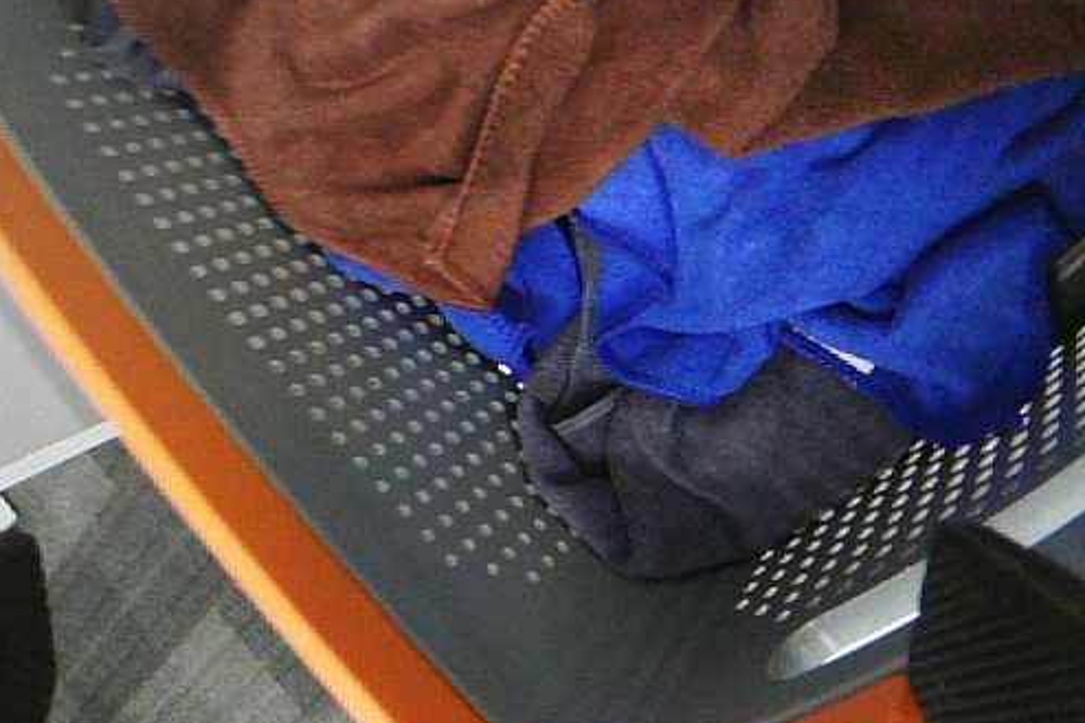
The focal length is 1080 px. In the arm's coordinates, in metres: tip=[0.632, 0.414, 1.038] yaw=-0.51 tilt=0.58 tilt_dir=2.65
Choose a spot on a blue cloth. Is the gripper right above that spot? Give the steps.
Blue cloth: at (840, 262)
Where the gripper would land: (920, 198)
Error right in the image ≈ -0.017 m
Error up in the image ≈ -0.020 m
Image right, in the arm's axes = (cos(yaw), sin(yaw)) = (cos(-0.51), sin(-0.51)) = (0.873, -0.488)
Image up, in the arm's axes = (-sin(yaw), cos(yaw)) = (0.488, 0.873)
Move = error right × image right + error up × image up = -0.017 × (0.873, -0.488) + (-0.020) × (0.488, 0.873) = (-0.025, -0.009) m
New position = tip + move = (0.632, 0.414) + (-0.025, -0.009) = (0.607, 0.405) m
Length of the move = √((-0.025)² + (-0.009)²) = 0.027 m
Lined up (within 0.02 m)? 0.027 ≥ 0.02, so no
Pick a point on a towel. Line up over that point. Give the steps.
Towel: at (446, 40)
Where the gripper would land: (920, 198)
Error right in the image ≈ -0.146 m
Error up in the image ≈ 0.031 m
Image right, in the arm's axes = (cos(yaw), sin(yaw)) = (cos(-0.51), sin(-0.51)) = (0.873, -0.488)
Image up, in the arm's axes = (-sin(yaw), cos(yaw)) = (0.488, 0.873)
Move = error right × image right + error up × image up = -0.146 × (0.873, -0.488) + 0.031 × (0.488, 0.873) = (-0.112, 0.098) m
New position = tip + move = (0.632, 0.414) + (-0.112, 0.098) = (0.520, 0.512) m
Length of the move = √((-0.112)² + 0.098²) = 0.149 m
Already lined up (within 0.02 m)? 0.149 ≥ 0.02, so no
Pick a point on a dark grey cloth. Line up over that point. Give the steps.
Dark grey cloth: at (708, 469)
Where the gripper would land: (920, 198)
Error right in the image ≈ -0.049 m
Error up in the image ≈ -0.097 m
Image right, in the arm's axes = (cos(yaw), sin(yaw)) = (cos(-0.51), sin(-0.51)) = (0.873, -0.488)
Image up, in the arm's axes = (-sin(yaw), cos(yaw)) = (0.488, 0.873)
Move = error right × image right + error up × image up = -0.049 × (0.873, -0.488) + (-0.097) × (0.488, 0.873) = (-0.090, -0.061) m
New position = tip + move = (0.632, 0.414) + (-0.090, -0.061) = (0.542, 0.353) m
Length of the move = √((-0.090)² + (-0.061)²) = 0.109 m
Already lined up (within 0.02 m)? 0.109 ≥ 0.02, so no
